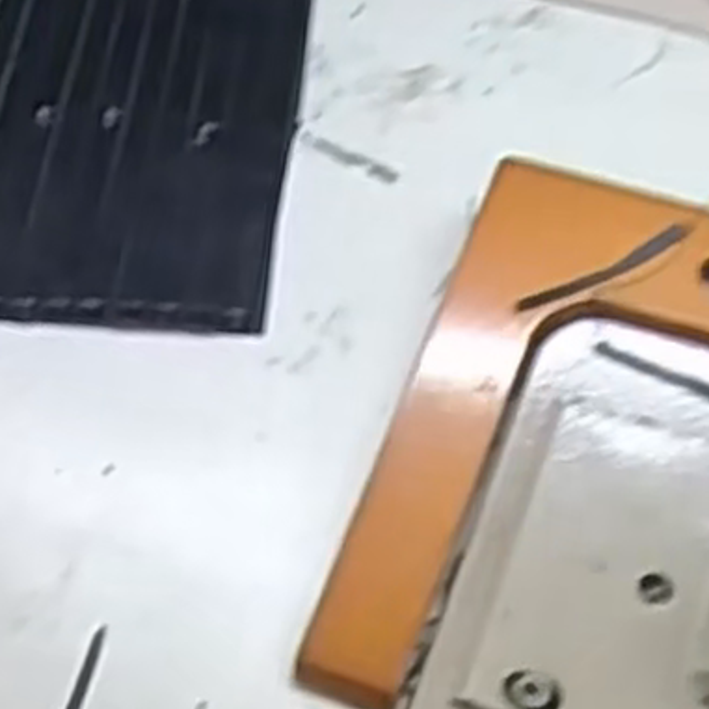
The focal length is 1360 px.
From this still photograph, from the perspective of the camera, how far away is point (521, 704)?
38.9 centimetres

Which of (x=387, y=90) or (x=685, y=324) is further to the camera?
(x=387, y=90)

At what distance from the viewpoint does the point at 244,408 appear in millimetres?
465

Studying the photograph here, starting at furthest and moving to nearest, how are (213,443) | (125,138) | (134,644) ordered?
(125,138) → (213,443) → (134,644)

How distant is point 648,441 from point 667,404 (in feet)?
0.054

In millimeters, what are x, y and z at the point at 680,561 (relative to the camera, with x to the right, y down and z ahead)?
(94, 60, 405)

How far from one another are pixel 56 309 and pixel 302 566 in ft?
0.442

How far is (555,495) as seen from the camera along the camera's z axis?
1.371ft

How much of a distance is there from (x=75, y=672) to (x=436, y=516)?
0.399 ft

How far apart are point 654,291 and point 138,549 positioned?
0.620 feet

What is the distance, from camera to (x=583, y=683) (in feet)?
1.286

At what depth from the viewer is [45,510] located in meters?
0.443

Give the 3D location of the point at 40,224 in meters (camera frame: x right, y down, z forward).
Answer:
(-0.119, -0.050, 0.509)

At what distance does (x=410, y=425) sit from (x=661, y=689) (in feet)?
0.363

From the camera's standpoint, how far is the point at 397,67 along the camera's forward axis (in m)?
0.552

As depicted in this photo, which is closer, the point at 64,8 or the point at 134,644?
the point at 134,644

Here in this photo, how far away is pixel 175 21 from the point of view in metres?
0.567

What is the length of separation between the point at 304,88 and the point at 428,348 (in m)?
0.149

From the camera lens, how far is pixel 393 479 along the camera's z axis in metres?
0.430

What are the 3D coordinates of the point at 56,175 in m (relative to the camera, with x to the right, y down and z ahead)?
(-0.116, -0.070, 0.523)

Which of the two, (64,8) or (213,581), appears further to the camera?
(64,8)

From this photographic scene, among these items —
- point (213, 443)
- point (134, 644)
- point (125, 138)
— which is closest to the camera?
point (134, 644)

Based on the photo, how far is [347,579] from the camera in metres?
0.416
